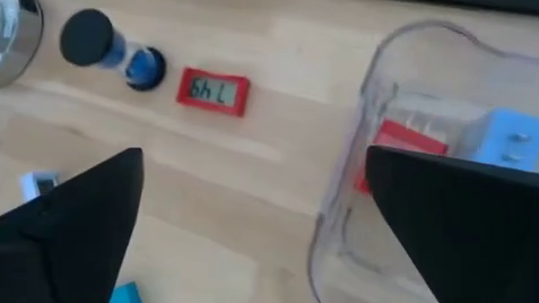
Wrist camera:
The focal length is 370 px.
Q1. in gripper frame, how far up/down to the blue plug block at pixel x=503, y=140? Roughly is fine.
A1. Down: 4 cm.

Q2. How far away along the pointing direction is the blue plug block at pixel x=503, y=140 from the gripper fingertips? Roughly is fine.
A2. 10 cm.

